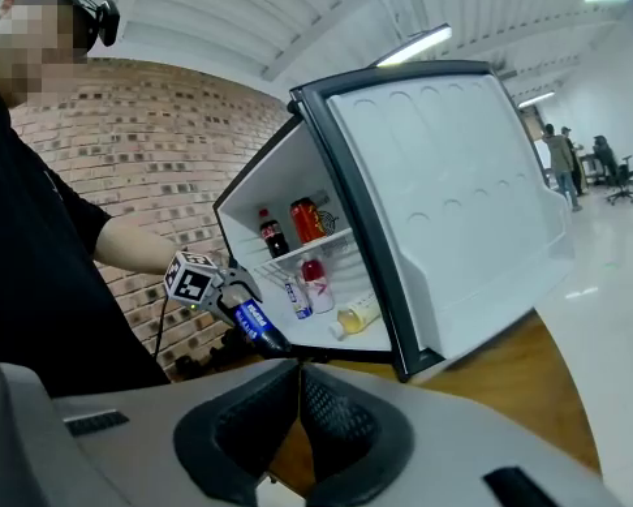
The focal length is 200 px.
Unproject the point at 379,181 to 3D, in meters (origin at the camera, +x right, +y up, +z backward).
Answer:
(0.081, 0.092, -0.239)

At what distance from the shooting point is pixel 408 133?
23.8cm

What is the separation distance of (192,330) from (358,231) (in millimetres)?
728

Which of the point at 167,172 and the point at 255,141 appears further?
the point at 255,141

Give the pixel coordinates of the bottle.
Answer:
[253, 318]

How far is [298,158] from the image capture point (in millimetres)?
388

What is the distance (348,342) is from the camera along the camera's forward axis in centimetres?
37.2

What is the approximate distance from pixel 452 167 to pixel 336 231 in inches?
13.35

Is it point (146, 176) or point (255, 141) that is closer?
point (146, 176)

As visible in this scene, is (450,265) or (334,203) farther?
(334,203)

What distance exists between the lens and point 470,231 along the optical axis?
0.237m

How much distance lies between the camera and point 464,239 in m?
0.237

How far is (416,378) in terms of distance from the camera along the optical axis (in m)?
0.270

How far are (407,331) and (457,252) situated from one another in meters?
0.128

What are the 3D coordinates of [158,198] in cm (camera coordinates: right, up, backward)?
(-64.9, 23.5, -66.2)

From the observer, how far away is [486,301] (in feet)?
0.690

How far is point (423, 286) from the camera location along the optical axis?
20.5 centimetres

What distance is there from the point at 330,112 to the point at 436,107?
166 millimetres
